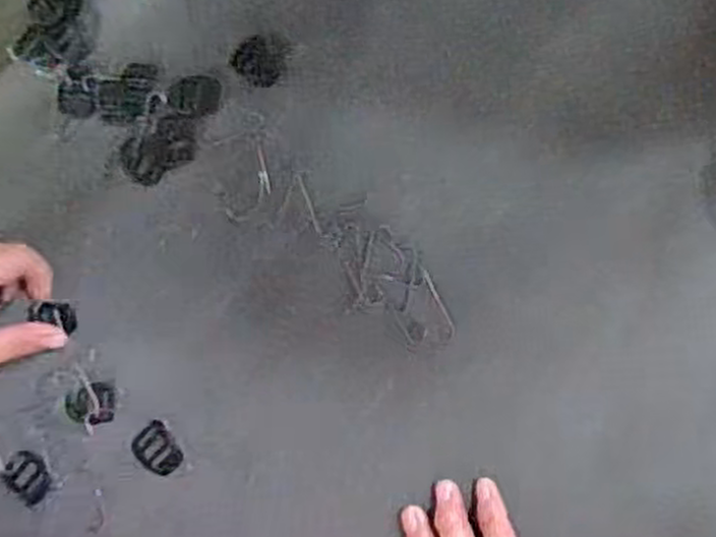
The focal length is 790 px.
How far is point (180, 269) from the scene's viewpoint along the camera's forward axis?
481 mm

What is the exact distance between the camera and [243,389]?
48.0 cm

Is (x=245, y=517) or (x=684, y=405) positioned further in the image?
(x=245, y=517)

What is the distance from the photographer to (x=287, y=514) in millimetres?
474

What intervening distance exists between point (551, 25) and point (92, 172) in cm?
27.9

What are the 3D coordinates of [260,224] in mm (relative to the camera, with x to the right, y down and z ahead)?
(-54, -27, 467)

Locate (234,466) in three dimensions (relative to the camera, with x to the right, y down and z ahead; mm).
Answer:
(-66, 108, 481)

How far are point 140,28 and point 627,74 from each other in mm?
284

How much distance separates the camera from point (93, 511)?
0.493m

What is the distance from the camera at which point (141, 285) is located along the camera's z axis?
1.603ft

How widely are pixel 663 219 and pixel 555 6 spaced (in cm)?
12.8

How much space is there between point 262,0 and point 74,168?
14.9 cm

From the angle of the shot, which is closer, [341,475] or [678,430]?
[678,430]

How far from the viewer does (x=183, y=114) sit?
1.546 feet

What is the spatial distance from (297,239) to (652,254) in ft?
0.646

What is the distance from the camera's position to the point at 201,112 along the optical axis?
1.533 feet

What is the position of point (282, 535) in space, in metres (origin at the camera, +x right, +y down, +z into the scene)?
(-0.039, 0.145, 0.475)

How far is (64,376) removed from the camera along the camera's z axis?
1.641 feet

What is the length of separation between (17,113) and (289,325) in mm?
207

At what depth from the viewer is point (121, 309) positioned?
0.494 metres

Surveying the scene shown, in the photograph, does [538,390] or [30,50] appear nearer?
[538,390]
